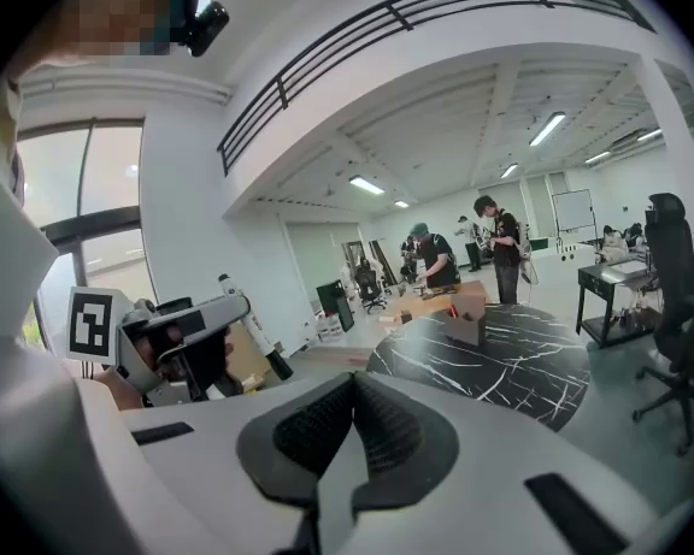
| estimated depth of point (331, 307) | 3.89 m |
| depth excess of point (256, 270) over point (210, 295) | 0.69 m |
| camera depth of point (488, 143) | 2.42 m |
| depth of point (304, 213) | 4.18 m |
| camera range to point (374, 290) | 4.59 m |
